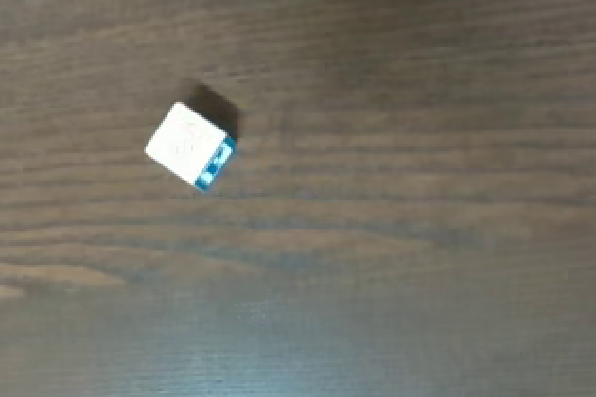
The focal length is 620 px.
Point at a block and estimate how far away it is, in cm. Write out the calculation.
Position in the image: (190, 146)
Endpoints: (173, 173), (208, 121)
Apparent span = sqrt((208 - 173)^2 + (173 - 121)^2) = 63 px
Physical span: about 3.0 cm
Depth = focal length * physical span / apparent span = 620 * 3.0 / 63 = 29.5 cm
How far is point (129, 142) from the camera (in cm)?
33.5
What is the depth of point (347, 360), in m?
0.311
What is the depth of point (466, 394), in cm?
30.0
